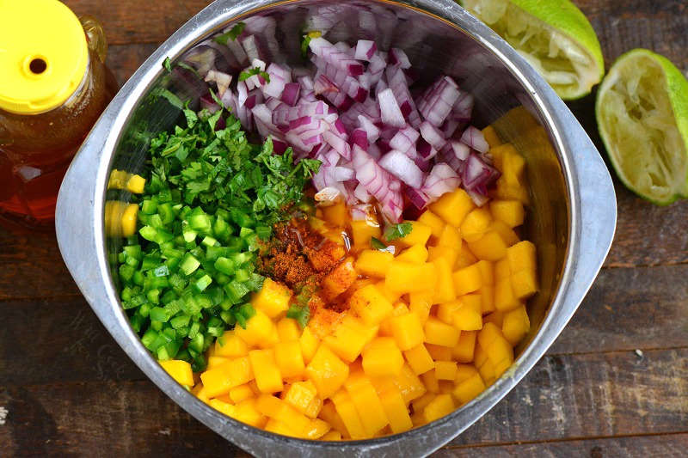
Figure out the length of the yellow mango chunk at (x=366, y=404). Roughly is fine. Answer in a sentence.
It measures roughly 0.02 metres.

